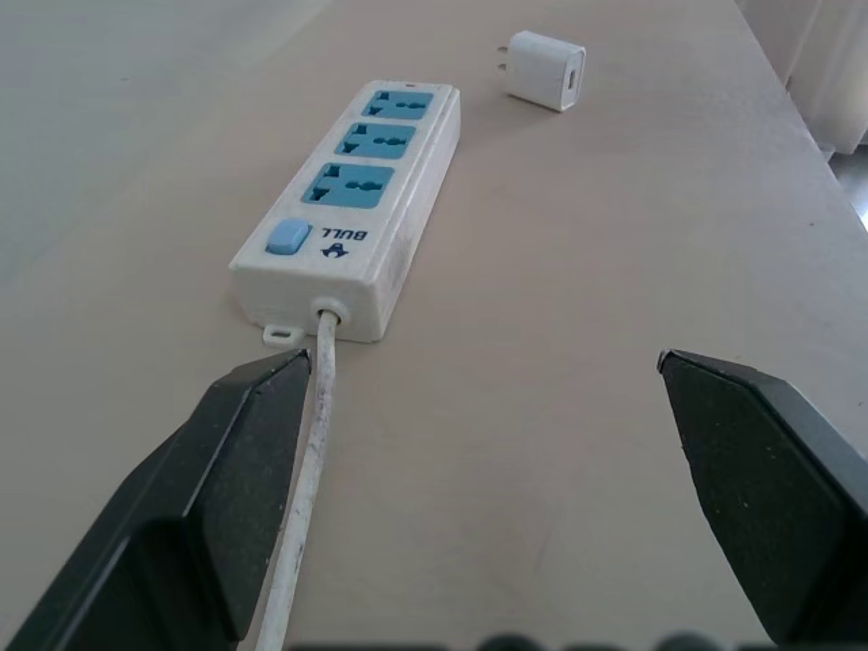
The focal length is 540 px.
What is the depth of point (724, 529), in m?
0.08
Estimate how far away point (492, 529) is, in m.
0.15
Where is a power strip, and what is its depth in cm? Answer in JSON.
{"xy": [332, 247], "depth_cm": 19.5}
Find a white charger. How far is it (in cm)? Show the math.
Pixel: (544, 67)
Opposite edges: (508, 61), (581, 82)
Span in pixels = sqrt((581 - 508)**2 + (82 - 61)**2) = 76 px
Actual span ~ 4.8 cm
Distance = focal length * actual span / span in pixels = 540 * 4.8 / 76 = 34.1 cm
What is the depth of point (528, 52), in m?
0.33
